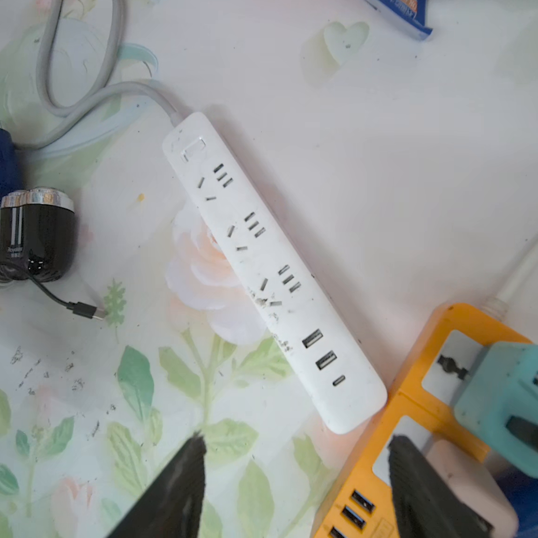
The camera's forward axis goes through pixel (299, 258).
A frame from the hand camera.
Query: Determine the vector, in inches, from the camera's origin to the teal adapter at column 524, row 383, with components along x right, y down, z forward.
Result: (3.3, 1.5, 4.5)
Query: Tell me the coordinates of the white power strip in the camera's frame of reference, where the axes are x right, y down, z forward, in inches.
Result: (0.7, 1.8, 7.3)
